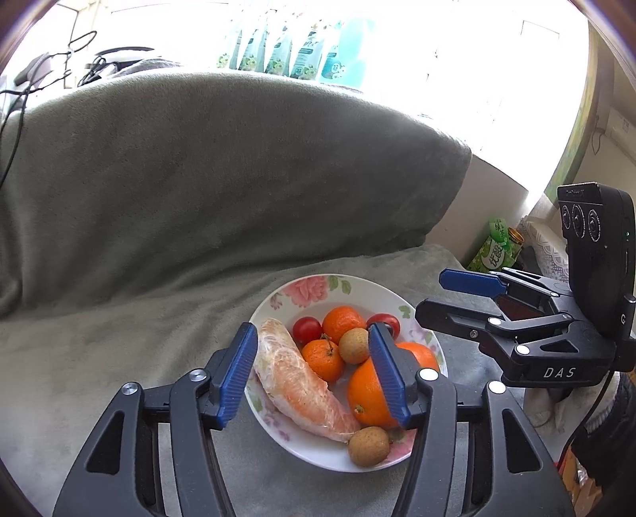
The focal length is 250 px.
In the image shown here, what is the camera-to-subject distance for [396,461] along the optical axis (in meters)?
0.121

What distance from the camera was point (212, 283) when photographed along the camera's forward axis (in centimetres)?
24.5

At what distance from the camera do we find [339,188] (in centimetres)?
25.8

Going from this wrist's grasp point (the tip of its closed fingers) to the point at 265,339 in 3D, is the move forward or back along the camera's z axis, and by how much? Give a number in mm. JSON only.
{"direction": "forward", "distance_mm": 26}

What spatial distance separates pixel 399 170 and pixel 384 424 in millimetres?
274

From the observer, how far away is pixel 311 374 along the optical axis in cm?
15.5

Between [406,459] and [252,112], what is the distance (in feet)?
1.012

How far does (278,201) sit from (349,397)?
186 millimetres

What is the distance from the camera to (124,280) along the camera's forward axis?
198 millimetres

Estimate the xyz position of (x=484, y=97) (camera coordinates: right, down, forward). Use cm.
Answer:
(126.6, -123.3, 115.2)

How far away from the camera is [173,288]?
22.8 cm

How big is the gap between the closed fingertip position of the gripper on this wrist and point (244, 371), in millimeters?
49

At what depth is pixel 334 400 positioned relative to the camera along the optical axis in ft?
0.493

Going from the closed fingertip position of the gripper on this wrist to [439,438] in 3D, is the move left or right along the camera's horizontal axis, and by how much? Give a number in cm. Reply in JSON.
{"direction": "right", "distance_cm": 3.3}

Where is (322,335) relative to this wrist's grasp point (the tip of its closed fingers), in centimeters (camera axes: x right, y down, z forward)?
(0.8, 2.5, 6.9)

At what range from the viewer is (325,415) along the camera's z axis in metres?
0.131

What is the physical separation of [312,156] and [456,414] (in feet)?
0.732

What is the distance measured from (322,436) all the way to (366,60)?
2.105 ft

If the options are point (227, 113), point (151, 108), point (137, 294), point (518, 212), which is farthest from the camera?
point (518, 212)

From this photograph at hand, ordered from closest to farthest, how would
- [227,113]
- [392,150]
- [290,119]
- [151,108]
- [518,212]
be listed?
[151,108] → [227,113] → [290,119] → [392,150] → [518,212]

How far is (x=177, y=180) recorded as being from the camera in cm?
17.1

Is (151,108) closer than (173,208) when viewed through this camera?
Yes

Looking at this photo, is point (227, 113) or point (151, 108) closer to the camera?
point (151, 108)

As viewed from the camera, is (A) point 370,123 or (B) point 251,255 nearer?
(A) point 370,123

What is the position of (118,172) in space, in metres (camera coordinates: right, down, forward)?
(-0.153, -0.072, 0.136)

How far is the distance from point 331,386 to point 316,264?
5.81 inches

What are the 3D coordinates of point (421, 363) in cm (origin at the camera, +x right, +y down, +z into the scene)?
(7.4, 6.8, 14.6)
